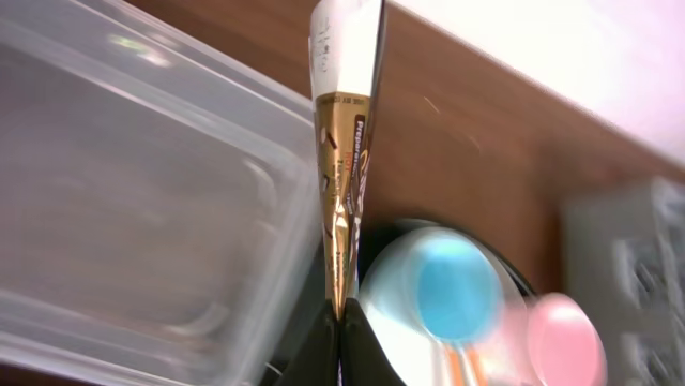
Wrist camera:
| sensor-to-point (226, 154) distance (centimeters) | 30.4 |
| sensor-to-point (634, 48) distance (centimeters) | 43.6 |
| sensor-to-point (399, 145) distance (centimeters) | 38.4 |
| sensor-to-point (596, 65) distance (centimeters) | 47.0 |
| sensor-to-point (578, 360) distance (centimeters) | 27.2 |
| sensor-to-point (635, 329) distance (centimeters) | 33.5 |
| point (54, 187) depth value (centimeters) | 25.2 |
